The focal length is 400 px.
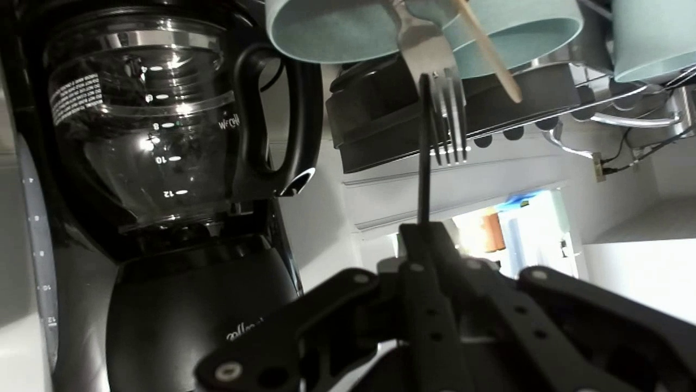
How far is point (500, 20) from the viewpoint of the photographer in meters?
0.21

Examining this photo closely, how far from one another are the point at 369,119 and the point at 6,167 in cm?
35.9

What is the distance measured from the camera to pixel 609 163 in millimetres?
1430

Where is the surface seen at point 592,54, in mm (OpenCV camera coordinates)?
(225, -133, 370)

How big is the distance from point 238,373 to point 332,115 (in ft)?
1.50

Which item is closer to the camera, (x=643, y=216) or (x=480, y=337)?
(x=480, y=337)

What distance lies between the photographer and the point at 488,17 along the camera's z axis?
210 mm

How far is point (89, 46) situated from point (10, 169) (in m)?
0.21

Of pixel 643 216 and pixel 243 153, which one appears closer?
pixel 243 153

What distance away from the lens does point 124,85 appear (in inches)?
9.75

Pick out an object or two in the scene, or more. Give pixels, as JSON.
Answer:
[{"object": "black measuring spoon", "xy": [424, 174]}]

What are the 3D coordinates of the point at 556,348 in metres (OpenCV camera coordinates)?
(0.042, 0.031, 0.082)

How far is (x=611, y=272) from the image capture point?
126.9cm

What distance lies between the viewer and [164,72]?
255mm

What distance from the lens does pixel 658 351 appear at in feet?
0.31

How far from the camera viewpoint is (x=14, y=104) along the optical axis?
0.842ft

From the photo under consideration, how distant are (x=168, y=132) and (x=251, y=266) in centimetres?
10.3

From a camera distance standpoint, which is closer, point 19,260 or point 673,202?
point 19,260
